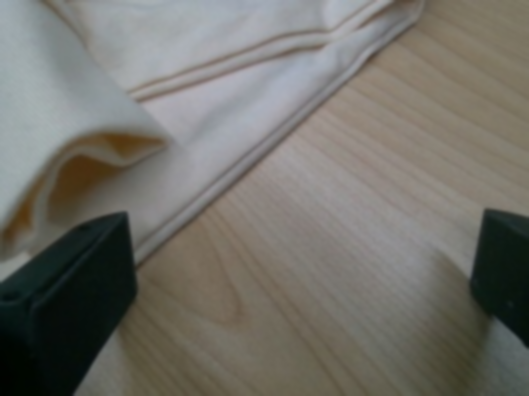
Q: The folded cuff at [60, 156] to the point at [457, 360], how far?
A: 10.6 cm
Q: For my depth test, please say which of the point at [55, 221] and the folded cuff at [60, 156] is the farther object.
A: the point at [55, 221]
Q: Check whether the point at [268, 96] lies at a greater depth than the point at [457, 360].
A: yep
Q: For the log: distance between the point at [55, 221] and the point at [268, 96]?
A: 7.7 cm
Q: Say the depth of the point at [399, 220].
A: 10.6 cm
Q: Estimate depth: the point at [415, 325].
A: 9.2 cm
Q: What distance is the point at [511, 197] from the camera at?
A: 11.0 cm
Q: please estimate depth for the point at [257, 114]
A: 12.0 cm
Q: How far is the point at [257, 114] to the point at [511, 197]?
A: 8.4 cm
